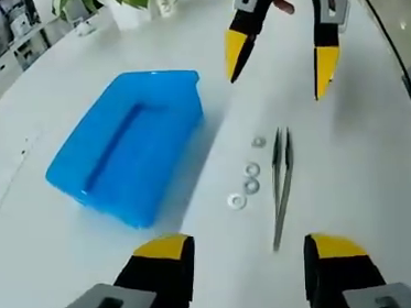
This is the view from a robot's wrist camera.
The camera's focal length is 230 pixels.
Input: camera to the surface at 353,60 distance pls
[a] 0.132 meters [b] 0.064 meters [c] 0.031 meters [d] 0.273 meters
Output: d
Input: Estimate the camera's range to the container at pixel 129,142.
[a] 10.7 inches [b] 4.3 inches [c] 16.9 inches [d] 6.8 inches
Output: a
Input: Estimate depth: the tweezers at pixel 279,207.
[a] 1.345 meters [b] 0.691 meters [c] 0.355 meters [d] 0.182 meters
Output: d
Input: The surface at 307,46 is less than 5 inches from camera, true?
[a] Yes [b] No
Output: b
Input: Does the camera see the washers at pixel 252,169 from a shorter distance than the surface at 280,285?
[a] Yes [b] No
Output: b
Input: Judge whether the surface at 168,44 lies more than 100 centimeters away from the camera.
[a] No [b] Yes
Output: a
